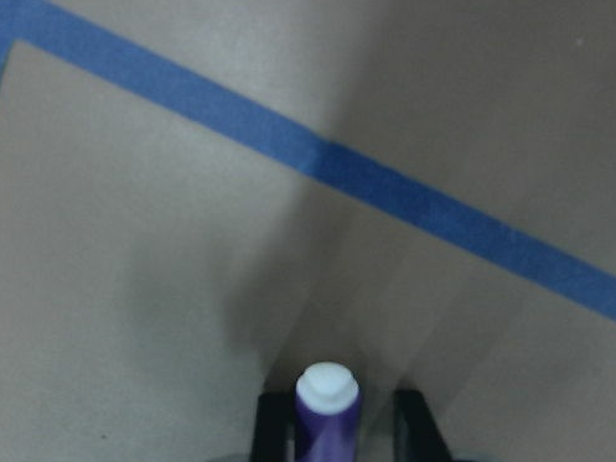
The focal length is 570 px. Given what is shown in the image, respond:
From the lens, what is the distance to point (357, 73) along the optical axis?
0.393 ft

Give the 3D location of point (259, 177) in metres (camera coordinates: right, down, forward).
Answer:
(-0.011, -0.012, 0.129)

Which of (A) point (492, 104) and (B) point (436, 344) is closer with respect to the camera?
(A) point (492, 104)

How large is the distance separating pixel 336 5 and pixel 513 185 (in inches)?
2.17

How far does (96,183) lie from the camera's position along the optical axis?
129 millimetres

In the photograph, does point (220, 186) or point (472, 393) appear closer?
point (220, 186)

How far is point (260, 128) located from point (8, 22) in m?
0.056

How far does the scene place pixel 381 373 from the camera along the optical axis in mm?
149

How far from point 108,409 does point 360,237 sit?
0.272 feet

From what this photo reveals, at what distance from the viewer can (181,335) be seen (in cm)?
14.5

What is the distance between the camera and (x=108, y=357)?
0.147 metres

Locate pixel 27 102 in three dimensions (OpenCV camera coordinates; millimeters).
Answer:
(-60, -28, 122)

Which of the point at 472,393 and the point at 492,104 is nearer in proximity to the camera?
the point at 492,104

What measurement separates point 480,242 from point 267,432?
0.067 metres

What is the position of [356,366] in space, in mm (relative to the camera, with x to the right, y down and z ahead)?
(12, 35, 148)

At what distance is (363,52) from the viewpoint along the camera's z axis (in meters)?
0.118

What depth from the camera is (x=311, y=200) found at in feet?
0.429

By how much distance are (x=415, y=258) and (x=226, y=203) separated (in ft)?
0.152

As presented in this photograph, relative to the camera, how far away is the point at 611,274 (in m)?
0.138

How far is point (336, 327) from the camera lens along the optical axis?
0.144 meters

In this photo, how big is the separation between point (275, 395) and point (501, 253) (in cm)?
6.8
